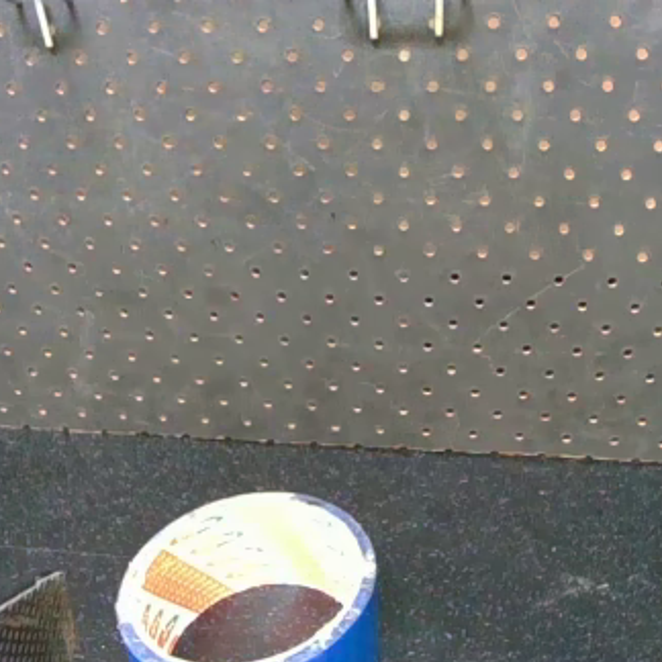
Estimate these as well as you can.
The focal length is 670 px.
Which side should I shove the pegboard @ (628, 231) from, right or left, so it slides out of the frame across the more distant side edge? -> right
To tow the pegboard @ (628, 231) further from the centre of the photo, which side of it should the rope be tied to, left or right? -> right
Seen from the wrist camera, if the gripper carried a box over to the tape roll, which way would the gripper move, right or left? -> left
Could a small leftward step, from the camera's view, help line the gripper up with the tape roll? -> yes
